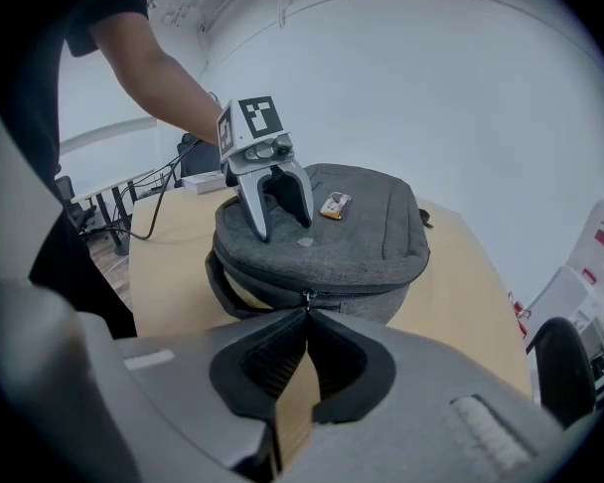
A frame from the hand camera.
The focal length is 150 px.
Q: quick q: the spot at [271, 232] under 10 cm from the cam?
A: no
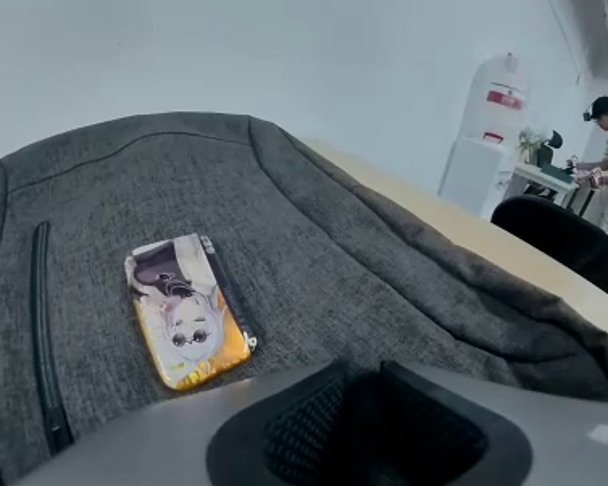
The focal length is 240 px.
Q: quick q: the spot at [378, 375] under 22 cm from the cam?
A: yes
